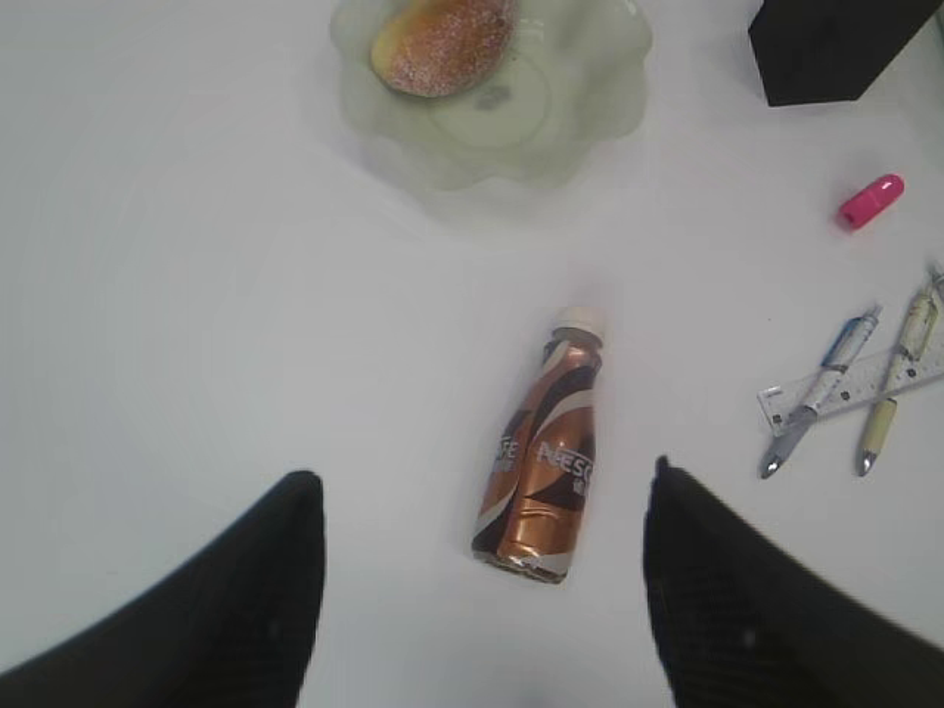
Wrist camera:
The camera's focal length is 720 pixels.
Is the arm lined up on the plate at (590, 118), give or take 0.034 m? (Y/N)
N

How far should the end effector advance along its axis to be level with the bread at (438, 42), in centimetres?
42.1 cm

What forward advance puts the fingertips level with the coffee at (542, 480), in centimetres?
24.4 cm

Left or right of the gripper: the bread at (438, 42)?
Left

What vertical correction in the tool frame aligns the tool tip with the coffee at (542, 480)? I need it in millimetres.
Down: 149 mm

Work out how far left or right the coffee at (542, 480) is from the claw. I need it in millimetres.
Right: 34 mm

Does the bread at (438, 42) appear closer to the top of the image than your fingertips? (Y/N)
Y

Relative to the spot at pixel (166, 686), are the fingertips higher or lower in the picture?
Higher

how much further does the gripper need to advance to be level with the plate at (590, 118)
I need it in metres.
0.432 m

